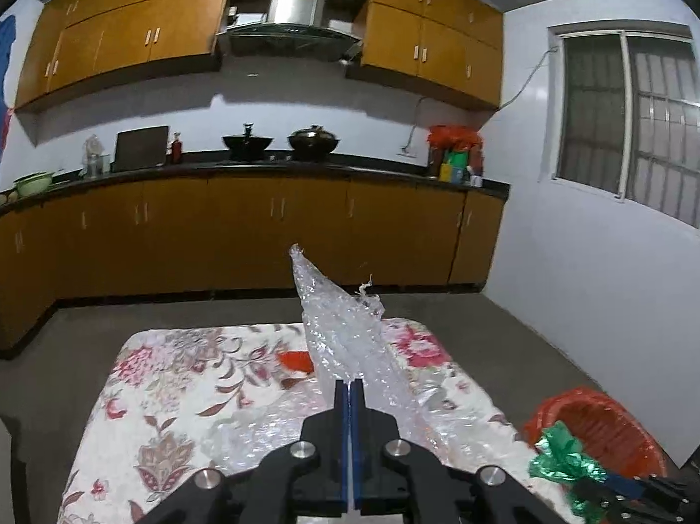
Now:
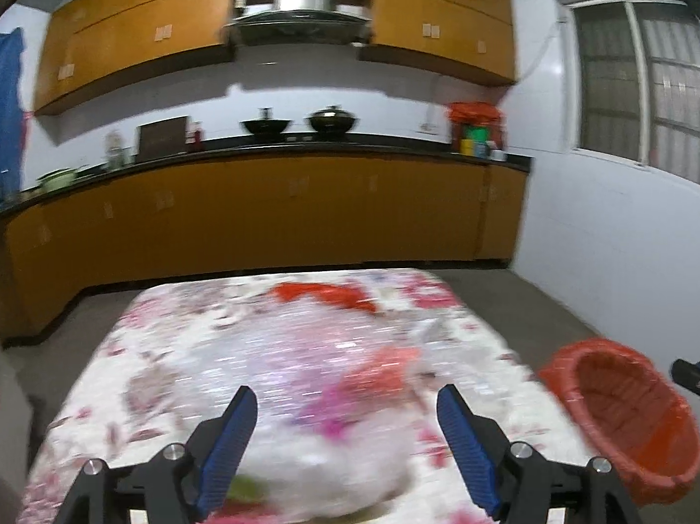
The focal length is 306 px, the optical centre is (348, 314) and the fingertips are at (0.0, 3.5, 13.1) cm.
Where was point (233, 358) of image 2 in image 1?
[258, 438]
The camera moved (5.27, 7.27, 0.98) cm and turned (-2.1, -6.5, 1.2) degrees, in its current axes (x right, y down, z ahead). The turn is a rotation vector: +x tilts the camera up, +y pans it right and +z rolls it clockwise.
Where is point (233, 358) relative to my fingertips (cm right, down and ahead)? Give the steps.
Match in image 1: (258, 438)
Lens distortion: too large to triangulate
Depth by eye: about 23.7 cm
Right of the camera: about -9.5 cm
Down from the camera: about 3.6 cm
From the fingertips = (right, down, depth) - fingertips = (-9.5, 3.6, 23.7) - (0.0, 3.5, 13.1) = (-9.5, 0.1, 10.6) cm
Would closing now pinch that exact spot? no
